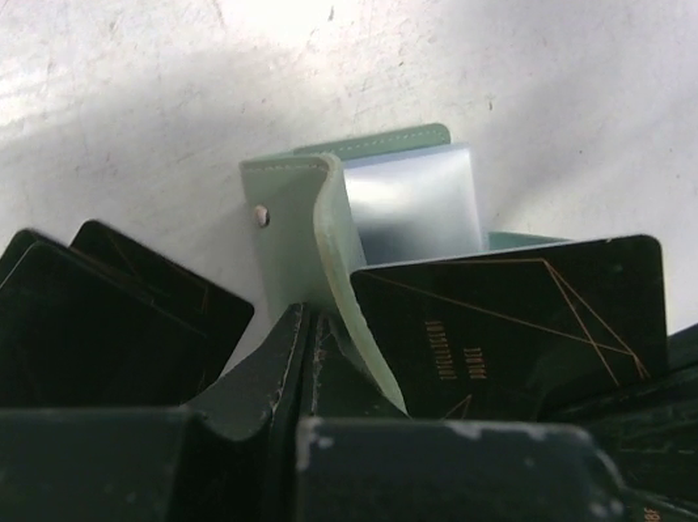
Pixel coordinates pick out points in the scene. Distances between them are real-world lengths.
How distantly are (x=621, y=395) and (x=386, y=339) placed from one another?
45 millimetres

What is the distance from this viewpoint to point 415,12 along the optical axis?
0.557 feet

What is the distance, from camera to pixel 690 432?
8.8cm

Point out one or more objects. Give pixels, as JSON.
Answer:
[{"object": "clear pockets", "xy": [414, 198]}]

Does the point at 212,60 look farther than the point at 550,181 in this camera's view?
No

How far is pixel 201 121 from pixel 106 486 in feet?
0.399

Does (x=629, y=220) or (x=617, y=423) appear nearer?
(x=617, y=423)

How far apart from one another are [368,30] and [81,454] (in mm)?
157

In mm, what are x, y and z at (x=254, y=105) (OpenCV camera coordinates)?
(-27, -44, 145)

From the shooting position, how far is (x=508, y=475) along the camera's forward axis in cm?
3.2

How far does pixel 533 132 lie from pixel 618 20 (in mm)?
71

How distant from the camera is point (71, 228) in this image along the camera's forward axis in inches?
4.90

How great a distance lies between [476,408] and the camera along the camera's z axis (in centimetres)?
11.0

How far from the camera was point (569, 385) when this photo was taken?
99 millimetres

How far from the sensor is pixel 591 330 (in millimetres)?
92

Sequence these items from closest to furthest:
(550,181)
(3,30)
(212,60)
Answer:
(3,30) < (212,60) < (550,181)

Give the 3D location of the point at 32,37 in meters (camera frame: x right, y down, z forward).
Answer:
(-0.073, -0.052, 0.114)

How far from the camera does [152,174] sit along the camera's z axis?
0.437 ft
